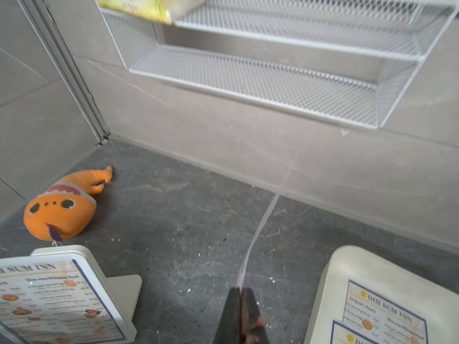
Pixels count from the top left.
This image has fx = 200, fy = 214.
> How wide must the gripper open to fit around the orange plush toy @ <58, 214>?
11.4 centimetres
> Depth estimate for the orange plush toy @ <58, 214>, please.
40.5 centimetres
